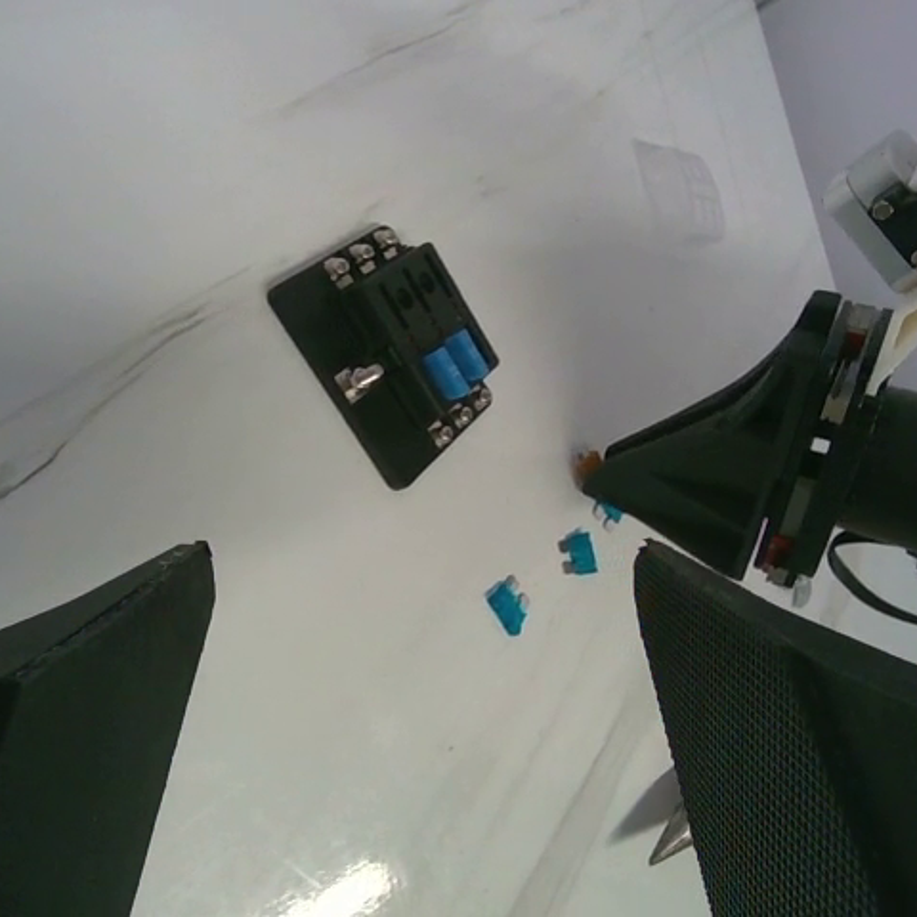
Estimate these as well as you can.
How far left/right must the TCP travel to sit in line with the blue fuse near (446, 377) in cm? Positive means right.
Answer:
+1.5
In this image, is the black fuse box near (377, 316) less than 30 centimetres from the tips of the fingers? Answer yes or no.
Answer:
Yes.
what is distance of the blue fuse near (446, 377) to the camera
Give it in cm.
Answer:
26.3
